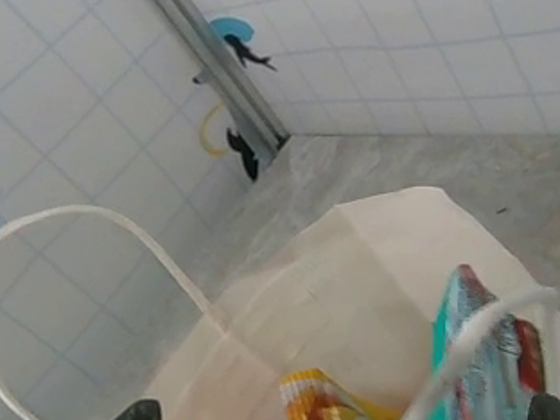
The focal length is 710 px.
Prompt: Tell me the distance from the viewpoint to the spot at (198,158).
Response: Maybe 94.2 cm.

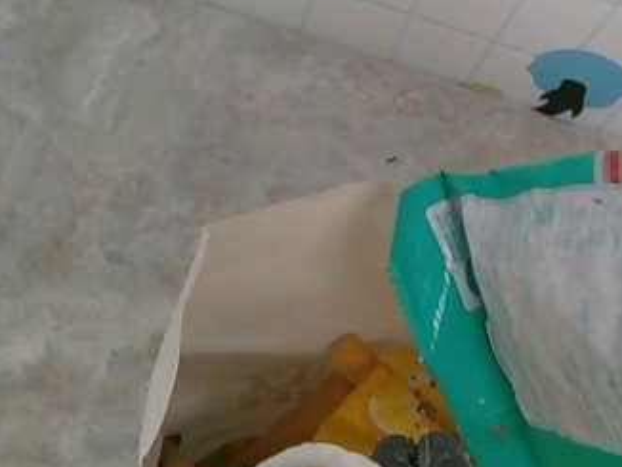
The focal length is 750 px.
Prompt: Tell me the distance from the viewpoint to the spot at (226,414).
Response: Maybe 29.2 cm.

